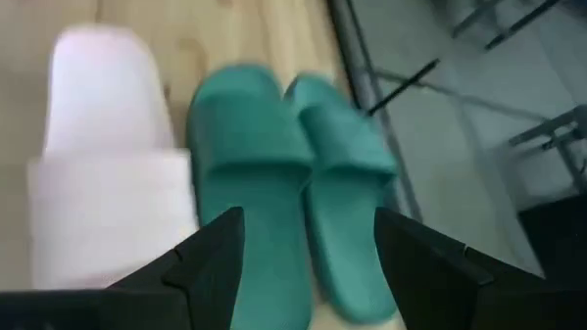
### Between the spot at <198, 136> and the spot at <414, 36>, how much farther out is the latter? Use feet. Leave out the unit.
7.5

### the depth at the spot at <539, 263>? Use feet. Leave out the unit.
6.7

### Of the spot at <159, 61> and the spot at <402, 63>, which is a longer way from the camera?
spot at <402, 63>

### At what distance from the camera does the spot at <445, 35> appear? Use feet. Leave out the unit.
9.3

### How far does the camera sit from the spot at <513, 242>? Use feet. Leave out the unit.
6.7

